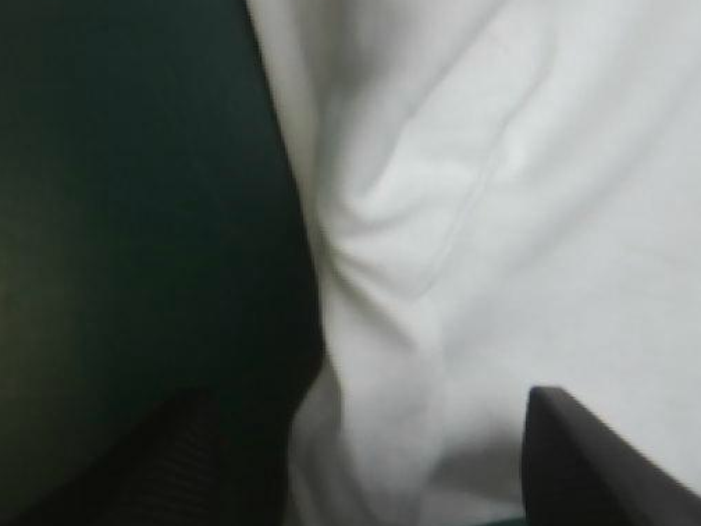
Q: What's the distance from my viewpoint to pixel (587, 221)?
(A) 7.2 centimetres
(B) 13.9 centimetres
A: B
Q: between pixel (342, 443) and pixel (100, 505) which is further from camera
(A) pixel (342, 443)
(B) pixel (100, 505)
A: A
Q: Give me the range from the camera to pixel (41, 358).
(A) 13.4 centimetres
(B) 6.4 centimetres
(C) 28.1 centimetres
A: A
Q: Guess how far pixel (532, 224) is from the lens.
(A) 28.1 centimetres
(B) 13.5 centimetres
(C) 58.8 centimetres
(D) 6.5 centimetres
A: B
